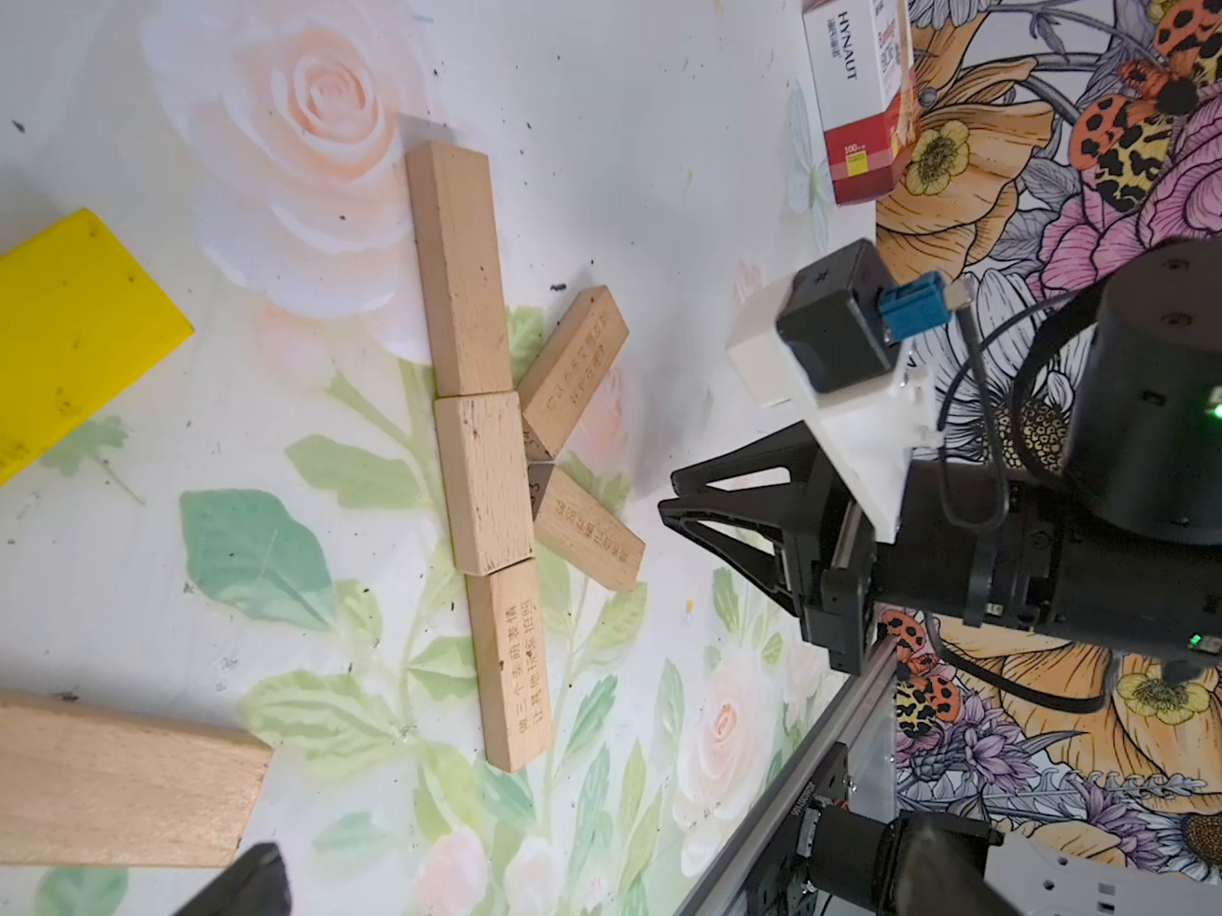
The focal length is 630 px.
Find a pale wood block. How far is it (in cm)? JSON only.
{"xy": [506, 592], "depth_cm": 23.4}
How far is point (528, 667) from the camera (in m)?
0.245
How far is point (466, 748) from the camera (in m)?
0.242
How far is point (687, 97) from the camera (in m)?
0.338
